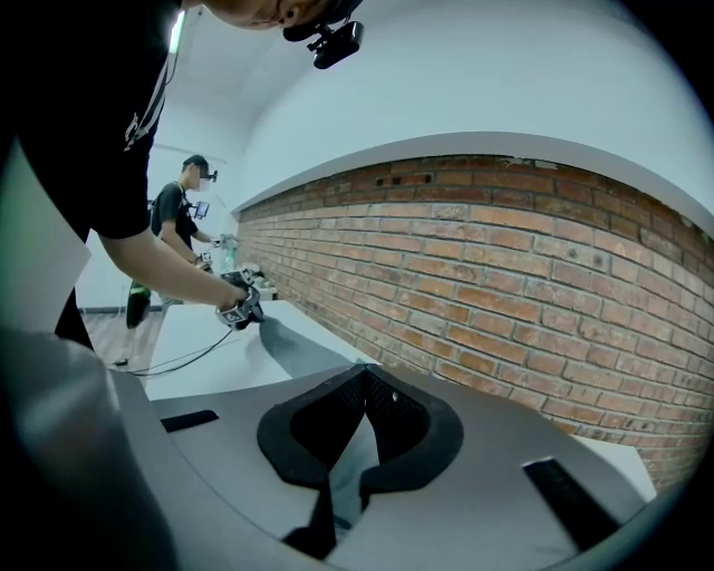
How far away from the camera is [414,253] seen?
531 millimetres

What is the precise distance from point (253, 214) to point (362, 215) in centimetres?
154.5

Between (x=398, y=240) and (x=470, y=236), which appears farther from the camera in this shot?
(x=398, y=240)

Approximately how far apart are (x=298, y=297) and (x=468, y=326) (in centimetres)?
84.2

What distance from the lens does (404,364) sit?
543mm

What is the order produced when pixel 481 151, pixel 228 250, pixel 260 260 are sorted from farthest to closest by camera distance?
pixel 260 260 > pixel 228 250 > pixel 481 151

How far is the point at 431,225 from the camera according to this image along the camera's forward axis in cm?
49.3

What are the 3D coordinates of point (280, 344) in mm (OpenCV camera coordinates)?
(-281, 192, 503)

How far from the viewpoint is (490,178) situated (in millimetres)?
376

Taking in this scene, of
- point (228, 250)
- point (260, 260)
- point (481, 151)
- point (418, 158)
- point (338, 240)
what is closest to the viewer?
point (481, 151)

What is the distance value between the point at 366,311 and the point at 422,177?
0.523 metres

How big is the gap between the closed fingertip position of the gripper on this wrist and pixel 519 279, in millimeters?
478

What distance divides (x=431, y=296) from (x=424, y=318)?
7.3cm

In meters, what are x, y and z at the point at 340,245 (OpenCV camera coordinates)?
(-0.111, -0.174, 0.724)

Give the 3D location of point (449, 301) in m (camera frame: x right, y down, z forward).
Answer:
(0.244, 0.047, 0.466)

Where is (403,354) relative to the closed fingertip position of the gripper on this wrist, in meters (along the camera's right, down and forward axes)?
(0.134, 0.182, 0.441)

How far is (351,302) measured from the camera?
0.684m

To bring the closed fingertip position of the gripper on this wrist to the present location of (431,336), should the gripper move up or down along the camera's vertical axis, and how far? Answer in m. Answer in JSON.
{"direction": "down", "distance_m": 0.105}

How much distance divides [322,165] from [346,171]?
138 millimetres

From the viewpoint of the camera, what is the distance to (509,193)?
34.9 cm

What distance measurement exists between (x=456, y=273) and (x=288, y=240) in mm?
983

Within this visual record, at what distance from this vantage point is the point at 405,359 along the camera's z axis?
542 mm

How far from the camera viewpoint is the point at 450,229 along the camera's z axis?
0.459m

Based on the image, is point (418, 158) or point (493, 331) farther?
point (418, 158)

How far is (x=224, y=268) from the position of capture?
1041 mm

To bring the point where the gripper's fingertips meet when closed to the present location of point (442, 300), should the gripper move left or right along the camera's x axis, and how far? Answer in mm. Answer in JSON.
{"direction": "right", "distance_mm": 234}

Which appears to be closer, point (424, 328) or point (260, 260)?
point (424, 328)
